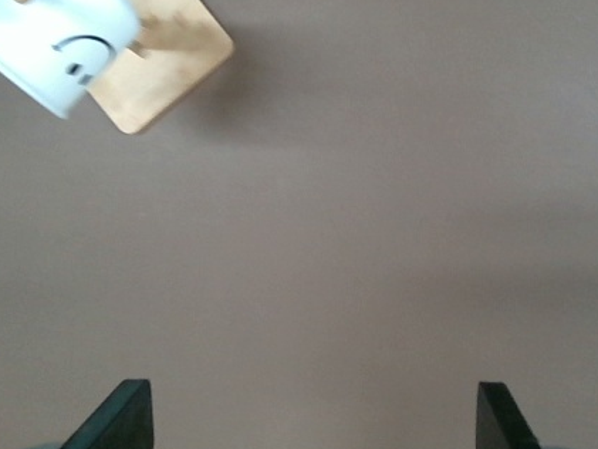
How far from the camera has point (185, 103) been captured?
62.4 cm

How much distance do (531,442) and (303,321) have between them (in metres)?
0.531

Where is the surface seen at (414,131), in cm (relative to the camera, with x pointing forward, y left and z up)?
(59.8, -12.8, 10.3)

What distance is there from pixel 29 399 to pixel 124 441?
0.640 meters

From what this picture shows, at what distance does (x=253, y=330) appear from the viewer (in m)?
0.650

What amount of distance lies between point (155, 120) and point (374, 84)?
0.248 meters

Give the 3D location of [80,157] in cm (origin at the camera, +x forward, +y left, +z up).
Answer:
(64.6, 24.7, 7.7)

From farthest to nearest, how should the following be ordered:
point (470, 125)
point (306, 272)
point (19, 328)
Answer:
point (19, 328), point (306, 272), point (470, 125)

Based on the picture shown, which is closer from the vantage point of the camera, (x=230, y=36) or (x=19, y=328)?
(x=230, y=36)

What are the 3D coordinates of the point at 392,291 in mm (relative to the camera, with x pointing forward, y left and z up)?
(624, -108, -77)

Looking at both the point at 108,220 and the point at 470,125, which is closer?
the point at 470,125

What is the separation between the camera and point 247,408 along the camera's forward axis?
26.11 inches

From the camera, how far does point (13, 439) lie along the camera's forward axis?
2.305 ft

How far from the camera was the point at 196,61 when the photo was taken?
1.996ft

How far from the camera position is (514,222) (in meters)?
0.598

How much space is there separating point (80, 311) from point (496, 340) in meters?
0.484

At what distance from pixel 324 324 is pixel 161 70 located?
338 mm

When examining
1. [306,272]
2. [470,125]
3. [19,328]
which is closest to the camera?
[470,125]

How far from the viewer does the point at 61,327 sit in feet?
2.219

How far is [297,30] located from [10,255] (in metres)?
0.421

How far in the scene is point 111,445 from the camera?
132 millimetres

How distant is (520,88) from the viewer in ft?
1.896

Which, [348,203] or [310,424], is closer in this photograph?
[348,203]
